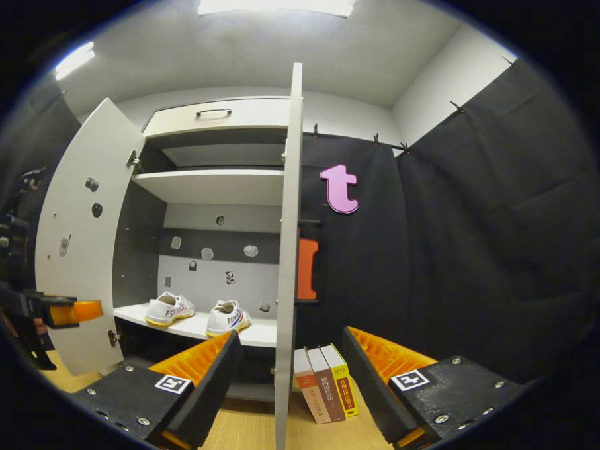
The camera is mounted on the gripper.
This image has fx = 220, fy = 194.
Taking pixel [160, 232] as the reference, pixel [375, 143] is farther away by 47.8 cm.
The real-world distance between pixel [251, 275] and pixel [282, 111] is approximately 62.6 cm.
The distance from pixel [125, 332] to pixel [375, 143] is 159.6 cm.
Looking at pixel [313, 373] and pixel [282, 111], what sits nearer the lens is pixel [313, 373].
The range from the camera to pixel [227, 323] is 39.5 cm.
Seen from the camera, pixel [125, 332] lies at a depth of 41.0 cm.
The distance from the camera to pixel [251, 275] is 71.0 cm.
